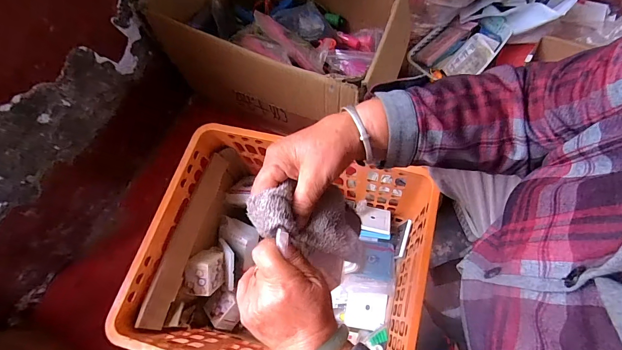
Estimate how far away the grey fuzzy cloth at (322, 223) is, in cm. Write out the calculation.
Edges: (246, 208), (360, 226)
Real span ~ 11.2 cm
Span in pixels = sqrt((360 - 246)**2 + (226 - 208)**2) = 115 px
Focal length ~ 330 px
Distance = focal length * real span / span in pixels = 330 * 11.2 / 115 = 32.1 cm
